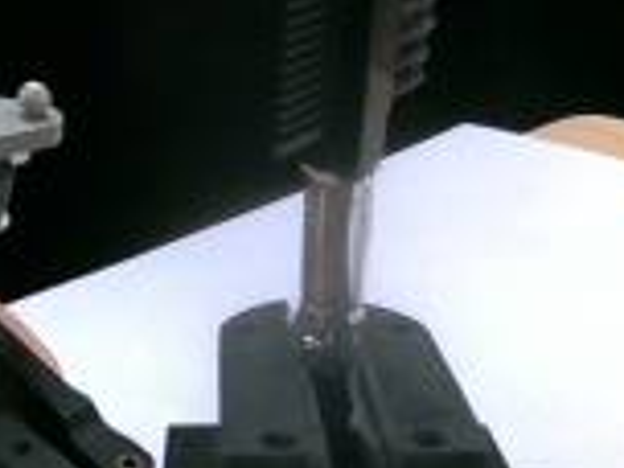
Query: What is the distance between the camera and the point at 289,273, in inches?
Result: About 18.4 inches.
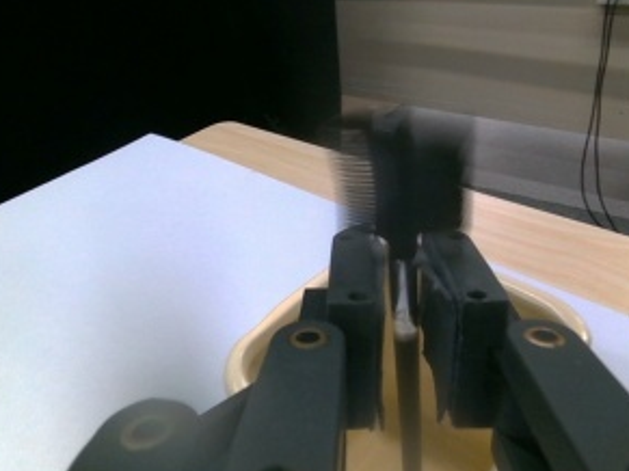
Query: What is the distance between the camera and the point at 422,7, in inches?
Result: About 53.9 inches.
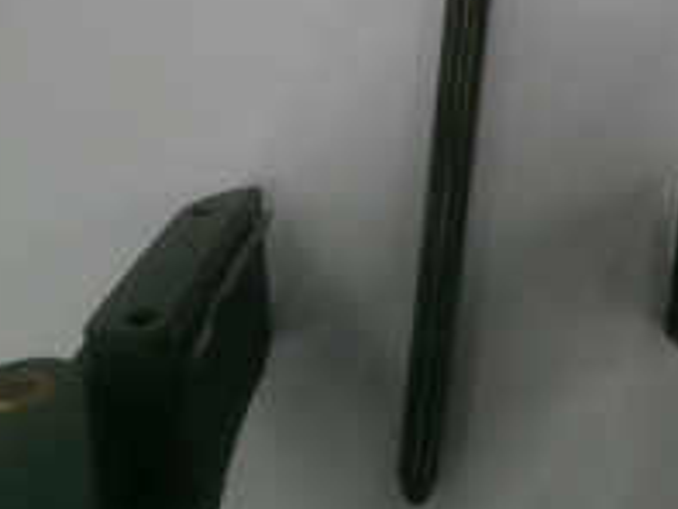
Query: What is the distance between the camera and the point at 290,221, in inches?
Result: About 4.3 inches.
